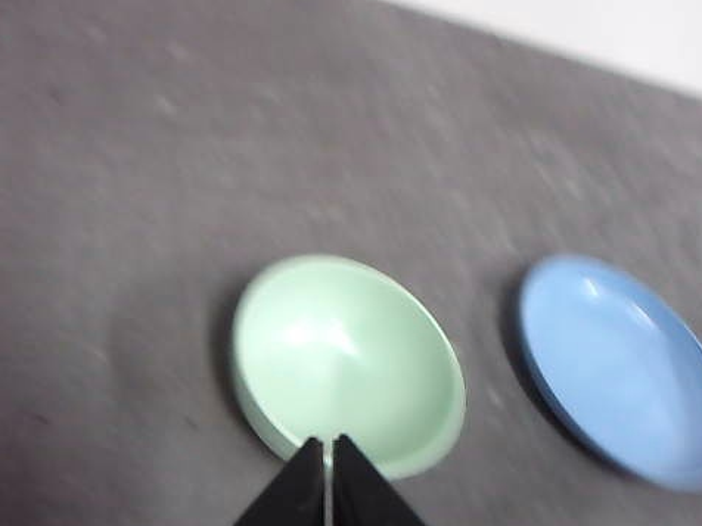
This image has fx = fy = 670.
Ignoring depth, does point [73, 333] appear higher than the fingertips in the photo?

Yes

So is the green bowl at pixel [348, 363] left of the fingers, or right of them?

Right

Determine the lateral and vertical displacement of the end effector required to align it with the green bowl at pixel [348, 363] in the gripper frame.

Right 1.1 centimetres, down 11.5 centimetres

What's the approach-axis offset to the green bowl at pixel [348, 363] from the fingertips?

27.2 centimetres

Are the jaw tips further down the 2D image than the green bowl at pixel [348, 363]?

Yes

